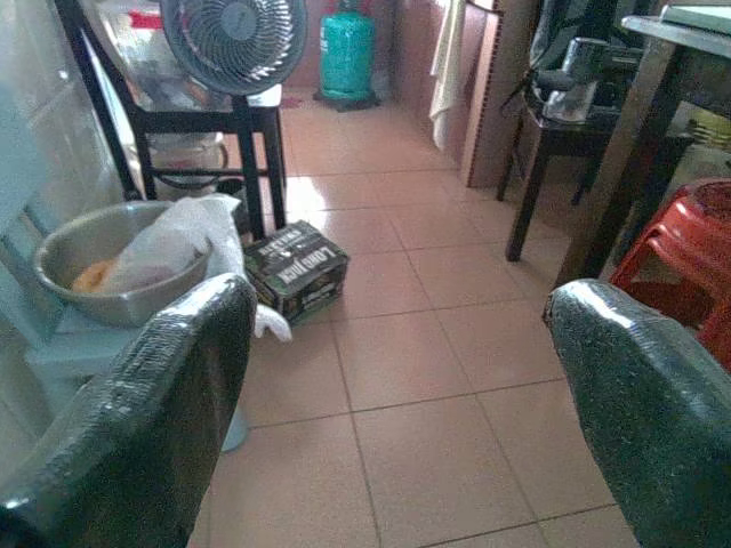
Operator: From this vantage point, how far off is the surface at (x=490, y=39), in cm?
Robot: ~149.6cm.
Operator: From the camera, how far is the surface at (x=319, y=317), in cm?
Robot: ~115.0cm.
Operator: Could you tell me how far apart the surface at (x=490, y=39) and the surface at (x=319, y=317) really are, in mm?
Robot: ~1071mm.
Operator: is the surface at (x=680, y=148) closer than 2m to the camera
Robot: Yes.
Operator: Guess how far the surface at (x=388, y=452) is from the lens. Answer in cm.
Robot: ~87.1cm.
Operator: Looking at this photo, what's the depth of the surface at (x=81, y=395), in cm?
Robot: ~6.2cm.
